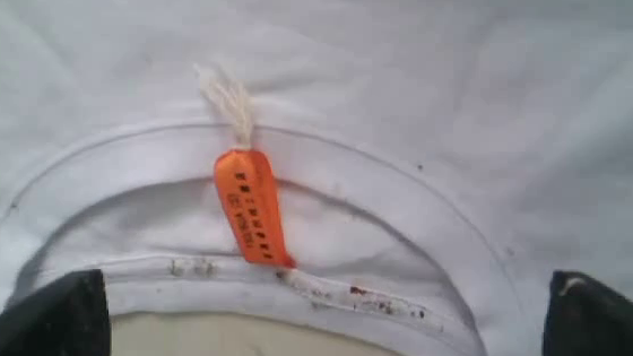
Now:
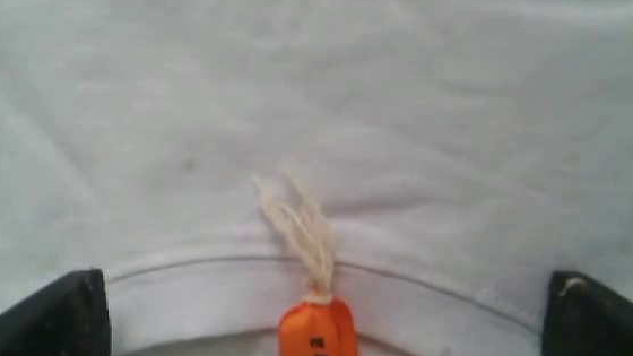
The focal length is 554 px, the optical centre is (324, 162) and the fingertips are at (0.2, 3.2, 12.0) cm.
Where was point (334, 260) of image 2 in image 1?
[254, 123]
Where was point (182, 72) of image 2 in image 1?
out of view
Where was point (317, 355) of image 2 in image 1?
[241, 186]
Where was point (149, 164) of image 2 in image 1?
[117, 59]
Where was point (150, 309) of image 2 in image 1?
[124, 164]
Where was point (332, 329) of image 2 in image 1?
[251, 168]
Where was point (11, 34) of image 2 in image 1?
out of view
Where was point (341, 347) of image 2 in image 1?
[260, 182]
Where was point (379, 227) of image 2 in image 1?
[286, 99]
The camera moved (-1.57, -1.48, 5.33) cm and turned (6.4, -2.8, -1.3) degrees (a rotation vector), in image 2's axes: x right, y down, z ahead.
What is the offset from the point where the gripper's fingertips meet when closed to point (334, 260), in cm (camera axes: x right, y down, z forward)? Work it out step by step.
In image 1: (254, 123)
Lens distortion: small
Corrected for the turn = (254, 123) rotated by (-6.4, 2.8, 1.3) degrees = (282, 184)
Parallax in y = 184 − 260 = -76 px
Pixels from centre = 184 − 162 = 22 px
Depth = (focal length × move down − pixels from centre × move ahead) ÷ parallax = (554 × (-1.48) − 22 × 5.33) ÷ (-76) = (-819.92 − 117.26) ÷ (-76) = -937.18 ÷ (-76) = 12.3 cm
Right of the camera = (x − centre x) × depth ÷ focal length = (334 − 324) × 12.3 ÷ 554 = 0.2 cm
Down from the camera = (y − centre y) × depth ÷ focal length = (260 − 162) × 12.3 ÷ 554 = 2.2 cm
From the fingertips = (right, down, depth) − fingertips = (0.2, 2.2, 12.3) − (0.2, 3.2, 12.0) = (0.0, -1.0, 0.3) cm
Between the fingers? maybe
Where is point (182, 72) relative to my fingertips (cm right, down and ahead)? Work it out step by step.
In image 1: out of view, so can't triangulate
Depth ≈ 12.2 cm
Right of the camera = (x − centre x) × depth ÷ focal length = (182 − 324) × 12.2 ÷ 554 = -3.1 cm
Down from the camera = (y − centre y) × depth ÷ focal length = (72 − 162) × 12.2 ÷ 554 = -2.0 cm
From the fingertips = (right, down, depth) − fingertips = (-3.1, -2.0, 12.2) − (0.2, 3.2, 12.0) = (-3.3, -5.2, 0.2) cm
Between the fingers? no
